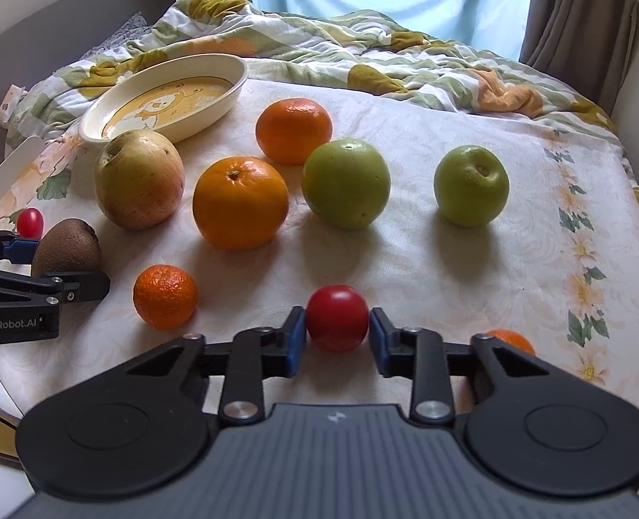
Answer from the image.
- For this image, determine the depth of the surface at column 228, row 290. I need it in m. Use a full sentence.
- The camera sees the surface at column 228, row 290 at a depth of 0.176 m.
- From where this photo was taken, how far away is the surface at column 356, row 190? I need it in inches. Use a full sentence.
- Along the camera's viewing axis, the surface at column 356, row 190 is 6.8 in out.
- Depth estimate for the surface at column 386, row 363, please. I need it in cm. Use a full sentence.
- The camera is separated from the surface at column 386, row 363 by 9.8 cm.
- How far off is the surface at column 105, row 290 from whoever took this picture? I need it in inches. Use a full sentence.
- The z-distance from the camera to the surface at column 105, row 290 is 6.8 in.
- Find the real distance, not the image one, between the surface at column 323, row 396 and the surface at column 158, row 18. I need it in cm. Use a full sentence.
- A straight line from the surface at column 323, row 396 to the surface at column 158, row 18 would be 172.1 cm long.
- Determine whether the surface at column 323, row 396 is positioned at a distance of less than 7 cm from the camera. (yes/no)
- no
